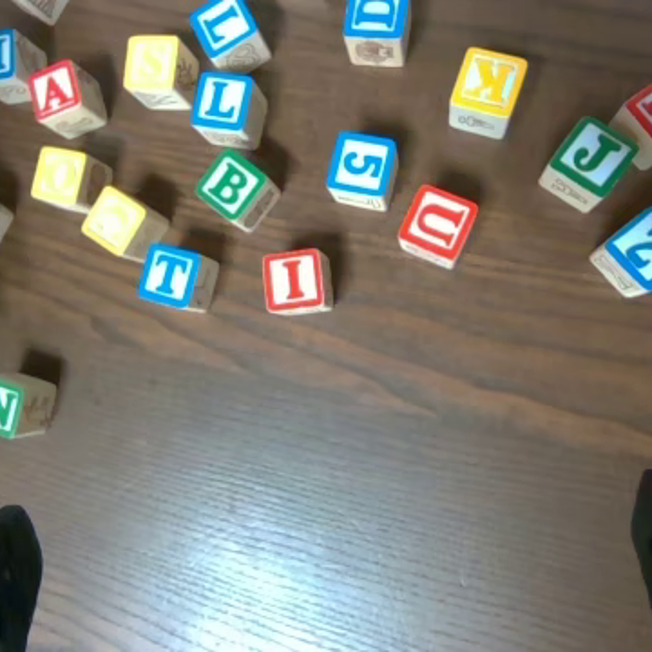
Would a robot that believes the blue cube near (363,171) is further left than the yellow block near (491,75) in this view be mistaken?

no

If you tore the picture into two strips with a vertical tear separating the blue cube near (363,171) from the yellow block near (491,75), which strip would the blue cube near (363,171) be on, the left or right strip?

left

